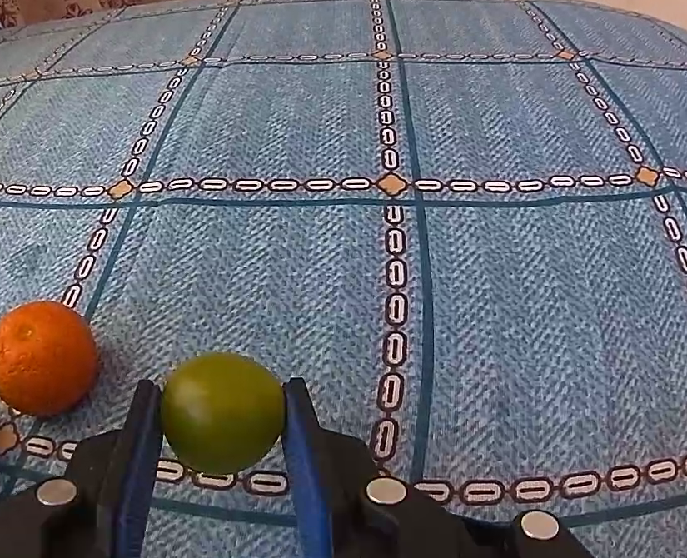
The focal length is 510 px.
distance the spot at pixel (183, 440) to the spot at pixel (281, 158) (cm): 15.8
the spot at pixel (613, 391) range from camera (cm): 15.4
range to the spot at pixel (377, 276) (cm): 19.1
